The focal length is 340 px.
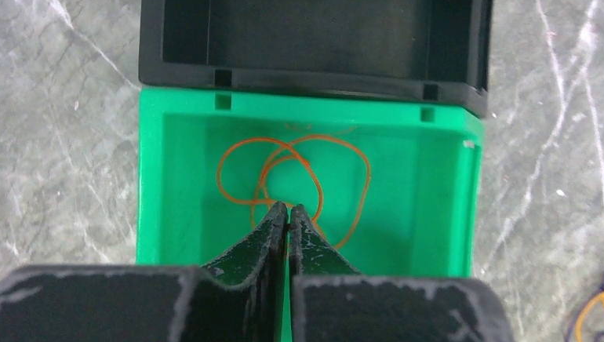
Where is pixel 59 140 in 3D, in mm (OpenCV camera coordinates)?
(-155, -20, 215)

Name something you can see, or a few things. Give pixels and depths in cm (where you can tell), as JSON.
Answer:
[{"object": "green bin", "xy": [157, 183], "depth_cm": 14.4}, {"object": "orange cable", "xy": [290, 184]}]

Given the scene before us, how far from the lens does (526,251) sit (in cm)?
24.1

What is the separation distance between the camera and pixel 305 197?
0.224 metres

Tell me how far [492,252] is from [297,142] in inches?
6.29

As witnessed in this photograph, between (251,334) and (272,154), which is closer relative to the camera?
(251,334)

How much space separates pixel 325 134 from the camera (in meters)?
0.216

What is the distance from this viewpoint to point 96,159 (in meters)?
0.217

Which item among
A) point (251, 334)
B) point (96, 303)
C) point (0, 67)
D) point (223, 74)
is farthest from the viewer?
point (0, 67)

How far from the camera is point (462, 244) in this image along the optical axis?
19.1 cm

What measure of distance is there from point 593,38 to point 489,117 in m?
0.092

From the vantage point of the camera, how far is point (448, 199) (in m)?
0.193

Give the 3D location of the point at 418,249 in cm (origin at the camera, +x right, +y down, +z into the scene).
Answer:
(7.7, 5.1, 22.2)

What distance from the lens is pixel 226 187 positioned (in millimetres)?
221

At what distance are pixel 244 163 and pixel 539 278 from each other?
0.744 feet

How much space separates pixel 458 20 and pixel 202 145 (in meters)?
0.168

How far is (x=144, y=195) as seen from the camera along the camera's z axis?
0.143 metres
